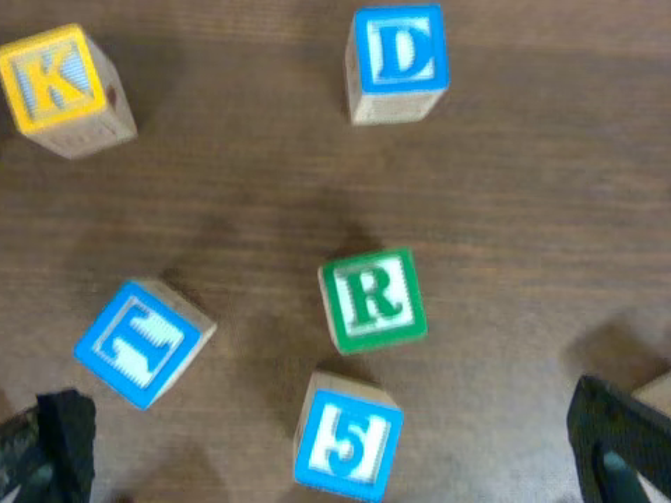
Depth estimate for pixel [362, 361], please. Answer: 17.9 cm.
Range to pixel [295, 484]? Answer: 17.3 cm.
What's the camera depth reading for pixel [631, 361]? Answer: 18.6 cm.
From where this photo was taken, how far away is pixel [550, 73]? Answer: 19.1 cm.
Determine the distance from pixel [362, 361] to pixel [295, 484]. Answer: 5.4 cm.
